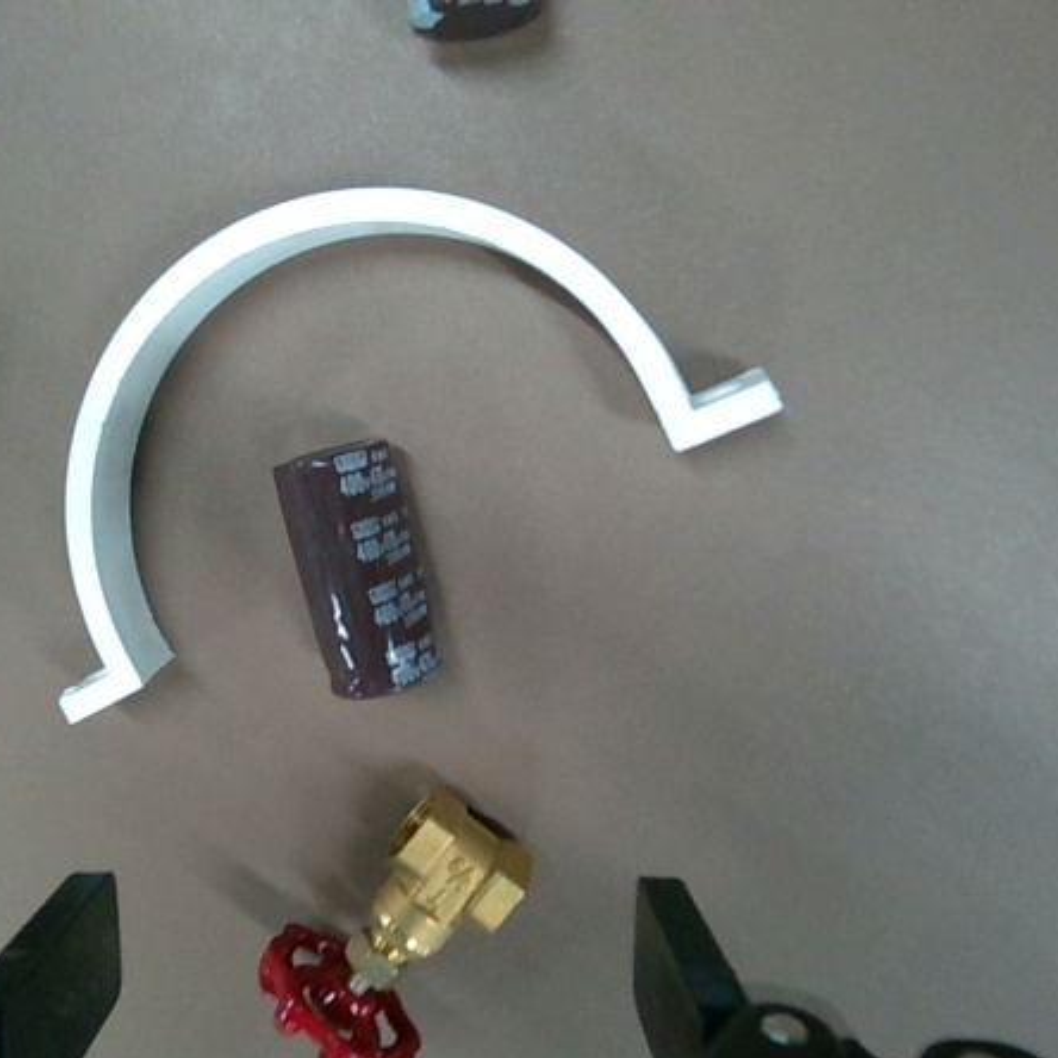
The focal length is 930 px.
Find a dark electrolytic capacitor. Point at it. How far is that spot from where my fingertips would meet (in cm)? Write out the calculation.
Where the fingertips would meet: pixel (376, 931), depth ≈ 16.4 cm
Dark electrolytic capacitor: pixel (344, 506), depth ≈ 22.1 cm
Ahead = object depth - fingertip depth = 22.1 - 16.4 = 5.7 cm
Right of the fingertips ≈ -1.1 cm
Down from the fingertips ≈ -8.0 cm
Distance = √(ahead² + right² + down²) = √(5.7² + (-1.1)² + (-8.0)²) = 9.9 cm
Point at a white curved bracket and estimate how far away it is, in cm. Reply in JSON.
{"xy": [279, 232], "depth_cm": 21.4}
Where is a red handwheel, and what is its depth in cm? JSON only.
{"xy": [339, 1018], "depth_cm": 25.0}
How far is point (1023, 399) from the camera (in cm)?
22.1
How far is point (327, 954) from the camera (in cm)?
26.6
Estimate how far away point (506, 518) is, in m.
0.24
